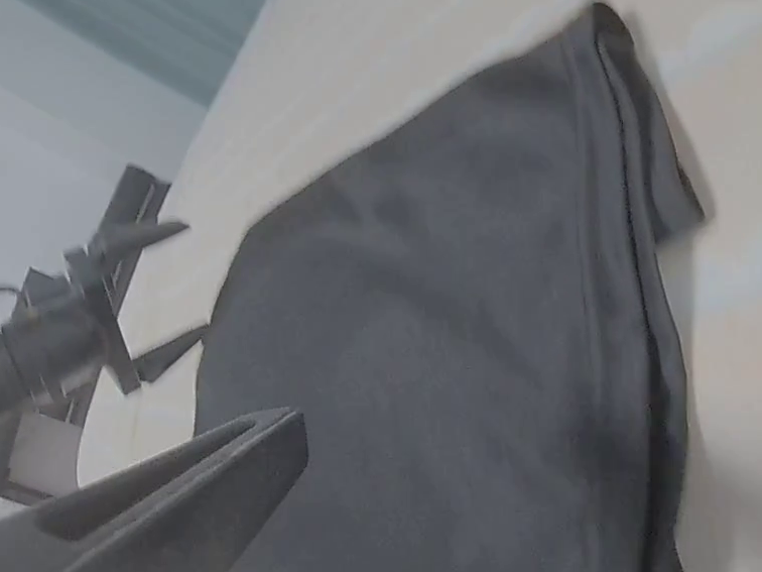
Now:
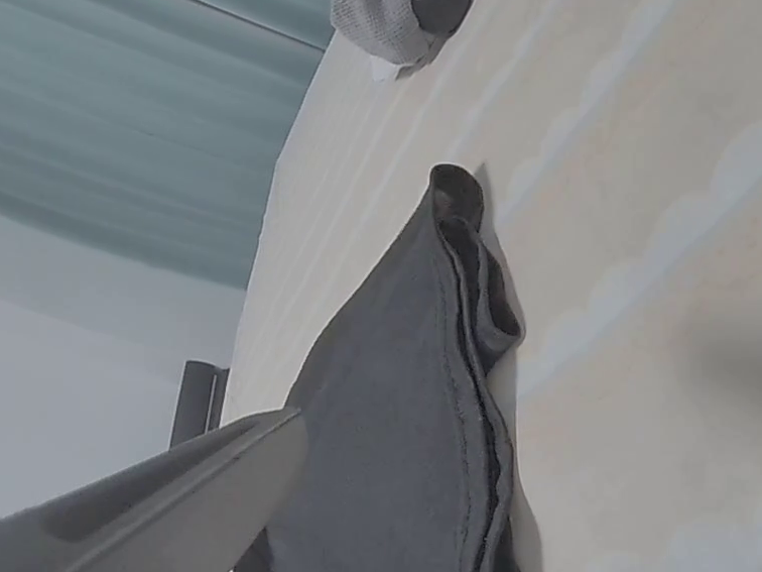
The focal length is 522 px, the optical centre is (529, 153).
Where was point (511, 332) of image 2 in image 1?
[694, 212]
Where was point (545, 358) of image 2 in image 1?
[757, 261]
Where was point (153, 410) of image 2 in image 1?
[84, 205]
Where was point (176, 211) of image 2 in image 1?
[158, 8]
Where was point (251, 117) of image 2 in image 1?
out of view
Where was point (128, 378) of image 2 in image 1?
[67, 168]
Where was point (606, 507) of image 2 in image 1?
out of view
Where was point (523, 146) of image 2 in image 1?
out of view
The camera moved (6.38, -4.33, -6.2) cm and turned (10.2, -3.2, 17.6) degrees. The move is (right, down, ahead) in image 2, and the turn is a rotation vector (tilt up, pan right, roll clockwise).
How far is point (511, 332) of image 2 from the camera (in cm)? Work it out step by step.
Match in image 1: (694, 212)
Lens distortion: small
Corrected for the turn = (694, 212) rotated by (-10.2, 3.2, -17.6) degrees = (757, 249)
Disparity in x = 757 - 511 = 246 px
Pixels from centre = 757 - 529 = 228 px
Depth = (focal length * move right - pixels from centre * move ahead) / disparity = (522 * 6.38 - 228 * (-6.2)) / 246 = (3330.36 - (-1413.6)) / 246 = 4743.96 / 246 = 19.3 cm
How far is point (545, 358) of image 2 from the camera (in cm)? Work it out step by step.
Match in image 1: (757, 261)
Lens distortion: too large to triangulate
Depth: about 17.2 cm
